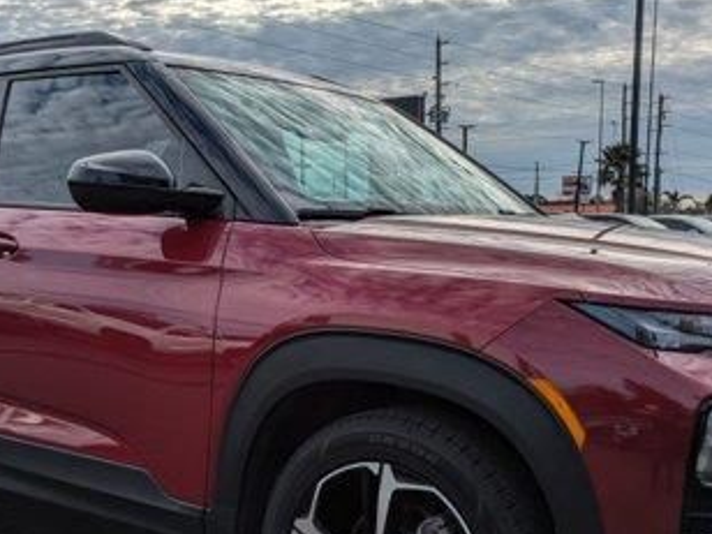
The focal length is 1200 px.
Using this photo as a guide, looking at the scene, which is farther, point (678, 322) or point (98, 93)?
point (98, 93)

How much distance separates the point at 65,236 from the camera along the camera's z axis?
358 cm

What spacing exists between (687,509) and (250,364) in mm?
1165

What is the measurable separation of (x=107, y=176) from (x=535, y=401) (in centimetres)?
125

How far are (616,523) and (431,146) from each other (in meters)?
2.30

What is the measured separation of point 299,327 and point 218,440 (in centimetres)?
42

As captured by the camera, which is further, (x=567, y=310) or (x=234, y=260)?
(x=234, y=260)

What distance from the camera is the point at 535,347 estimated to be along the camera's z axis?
270 centimetres

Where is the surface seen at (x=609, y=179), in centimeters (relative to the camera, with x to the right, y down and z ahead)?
(1428, -491, 6886)

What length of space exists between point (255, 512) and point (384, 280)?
787 mm

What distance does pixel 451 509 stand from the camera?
111 inches

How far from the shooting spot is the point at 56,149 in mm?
3870

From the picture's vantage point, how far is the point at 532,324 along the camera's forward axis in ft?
8.94

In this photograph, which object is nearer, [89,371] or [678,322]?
[678,322]

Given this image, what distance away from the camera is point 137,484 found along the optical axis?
11.1 feet

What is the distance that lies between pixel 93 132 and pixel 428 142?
1.43m

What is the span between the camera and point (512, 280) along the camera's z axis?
281 cm

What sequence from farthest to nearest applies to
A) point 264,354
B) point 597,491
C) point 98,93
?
point 98,93
point 264,354
point 597,491

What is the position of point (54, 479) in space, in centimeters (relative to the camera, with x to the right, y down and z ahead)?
(-93, 65, 360)

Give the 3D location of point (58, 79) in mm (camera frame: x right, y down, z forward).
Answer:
(-977, -614, 3961)

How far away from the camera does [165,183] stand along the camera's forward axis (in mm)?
3173

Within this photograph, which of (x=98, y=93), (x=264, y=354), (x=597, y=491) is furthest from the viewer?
(x=98, y=93)

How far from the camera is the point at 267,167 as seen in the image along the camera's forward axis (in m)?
3.46
